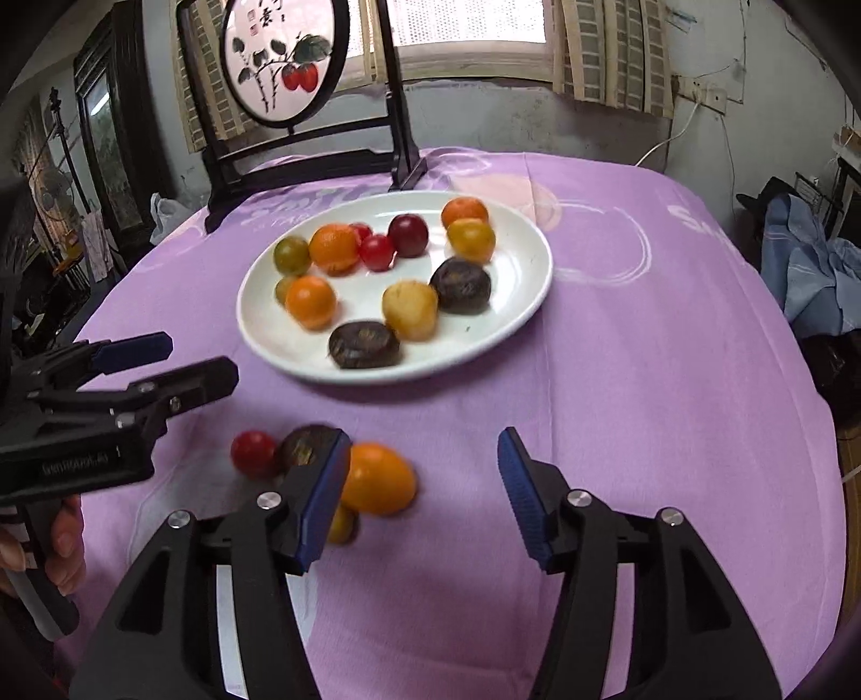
Which of the red tomato at pixel (375, 251) or the orange fruit at pixel (381, 480) survives longer if the picture is cropped upward from its bottom?

the red tomato

Under the convention that brightness falls off with distance from the lens in a depth image, which object shows up more brightly, the red tomato at pixel (375, 251) or the orange fruit at pixel (381, 480)?

the orange fruit

